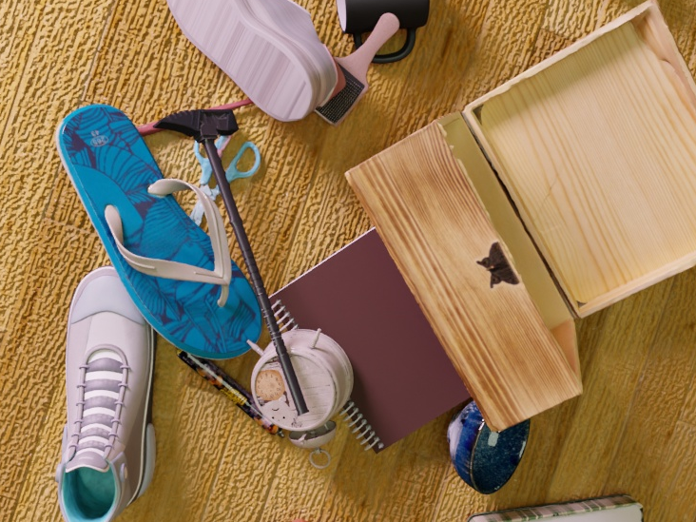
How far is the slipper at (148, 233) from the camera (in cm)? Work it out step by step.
Edges: (76, 109), (232, 358)
Actual size across the view ≈ 29.4 cm
Apparent size = √((232 − 76)² + (358 − 109)²) = 294 px
Focal length ≈ 870 px
Distance from the camera = focal length × actual size ÷ apparent size = 870 × 29.4 ÷ 294 = 87.0 cm
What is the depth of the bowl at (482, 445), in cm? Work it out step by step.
Edges: (513, 425), (489, 494)
Actual size across the view ≈ 8.1 cm
Apparent size = √((513 − 489)² + (494 − 425)²) = 73 px
Distance from the camera = focal length × actual size ÷ apparent size = 870 × 8.1 ÷ 73 = 96.5 cm
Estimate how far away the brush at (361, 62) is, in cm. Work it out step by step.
Edges: (385, 12), (328, 122)
Actual size across the view ≈ 12.9 cm
Apparent size = √((385 − 328)² + (122 − 12)²) = 124 px
Distance from the camera = focal length × actual size ÷ apparent size = 870 × 12.9 ÷ 124 = 90.5 cm
